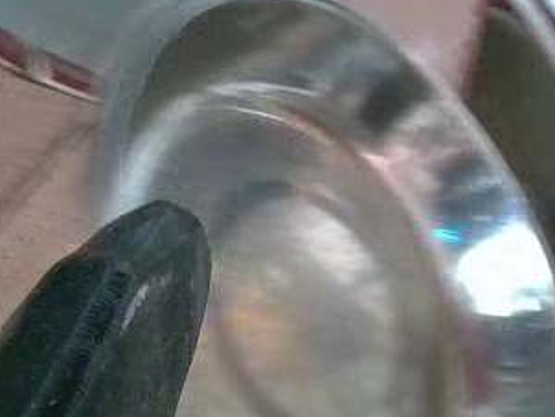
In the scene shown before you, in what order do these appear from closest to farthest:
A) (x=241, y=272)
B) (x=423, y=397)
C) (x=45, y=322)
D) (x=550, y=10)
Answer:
(x=45, y=322) < (x=241, y=272) < (x=423, y=397) < (x=550, y=10)

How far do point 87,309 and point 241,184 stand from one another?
117 millimetres

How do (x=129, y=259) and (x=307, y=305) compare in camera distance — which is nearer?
(x=129, y=259)

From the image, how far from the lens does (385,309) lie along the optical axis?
0.220 metres

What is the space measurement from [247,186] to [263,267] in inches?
0.86

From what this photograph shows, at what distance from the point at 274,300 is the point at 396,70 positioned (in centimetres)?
7.2

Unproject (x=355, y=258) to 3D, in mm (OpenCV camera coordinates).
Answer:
(24, 15, 220)

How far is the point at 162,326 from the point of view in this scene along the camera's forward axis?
0.085 m

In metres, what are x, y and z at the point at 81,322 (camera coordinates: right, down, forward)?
(-0.018, 0.010, 0.071)

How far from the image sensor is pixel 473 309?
0.234 m

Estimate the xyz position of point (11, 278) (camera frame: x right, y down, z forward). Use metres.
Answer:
(-0.048, 0.012, 0.140)

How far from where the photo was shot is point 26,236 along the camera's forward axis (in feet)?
0.477

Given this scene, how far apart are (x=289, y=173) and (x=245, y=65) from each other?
3.8 cm

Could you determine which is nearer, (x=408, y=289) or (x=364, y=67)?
(x=364, y=67)

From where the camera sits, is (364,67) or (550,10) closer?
(364,67)

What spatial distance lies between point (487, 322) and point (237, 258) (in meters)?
0.092

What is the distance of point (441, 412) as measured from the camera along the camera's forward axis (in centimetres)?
21.4

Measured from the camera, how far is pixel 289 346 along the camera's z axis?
0.623 feet

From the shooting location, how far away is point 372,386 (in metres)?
0.204

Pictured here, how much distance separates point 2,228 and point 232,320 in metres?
0.060

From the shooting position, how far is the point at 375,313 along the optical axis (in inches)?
8.54

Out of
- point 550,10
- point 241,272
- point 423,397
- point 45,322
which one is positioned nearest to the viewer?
point 45,322

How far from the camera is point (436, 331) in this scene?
8.94 inches
